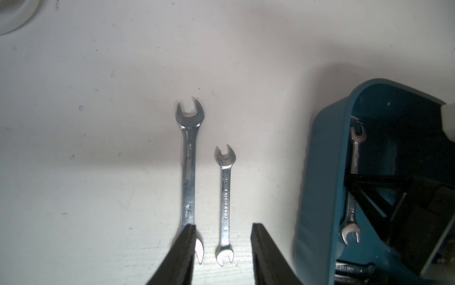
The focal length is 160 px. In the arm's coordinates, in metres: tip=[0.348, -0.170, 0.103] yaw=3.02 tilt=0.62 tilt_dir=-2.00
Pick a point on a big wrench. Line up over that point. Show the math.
Big wrench: at (349, 227)
Where the gripper would land: (208, 195)
Gap right in the image ≈ 0.178 m
Gap up in the image ≈ -0.042 m
Image right, in the arm's axes = (cos(yaw), sin(yaw)) = (cos(3.02), sin(3.02)) = (-0.993, 0.121)
Image up, in the arm's axes = (-sin(yaw), cos(yaw)) = (-0.121, -0.993)
Move = gap right × image right + gap up × image up = 0.178 × (-0.993, 0.121) + (-0.042) × (-0.121, -0.993) = (-0.172, 0.063) m
Goal = tip + move = (0.348, -0.170) + (-0.172, 0.063) = (0.176, -0.107) m
Distance to move = √((-0.172)² + 0.063²) = 0.183 m
Lined up before moving (within 0.02 m)? 0.183 ≥ 0.02, so no
